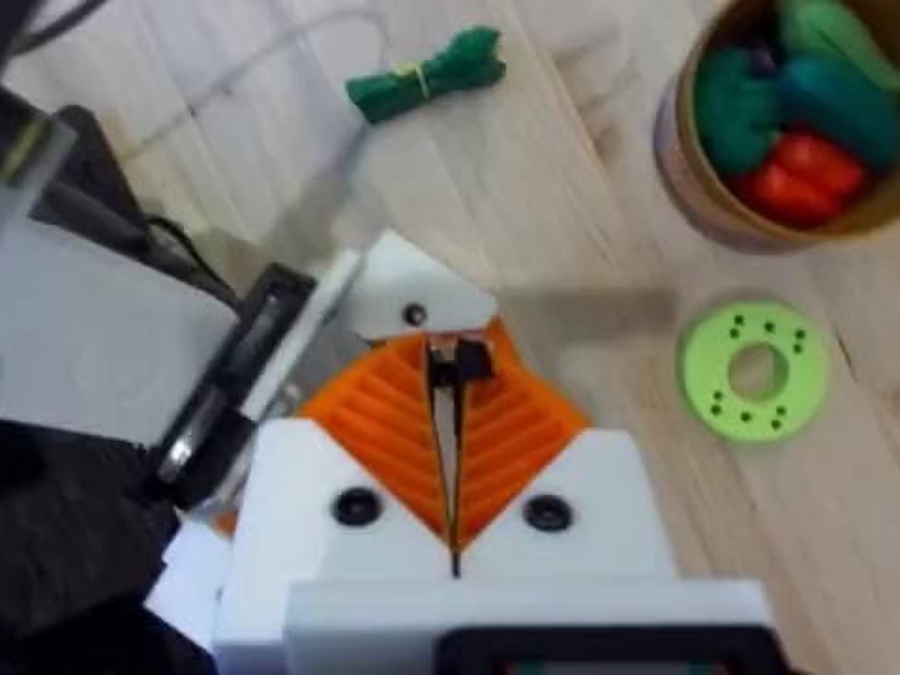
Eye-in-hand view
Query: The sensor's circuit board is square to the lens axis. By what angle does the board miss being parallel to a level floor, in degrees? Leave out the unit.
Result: 5
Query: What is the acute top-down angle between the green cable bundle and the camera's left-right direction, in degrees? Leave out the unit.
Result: 18
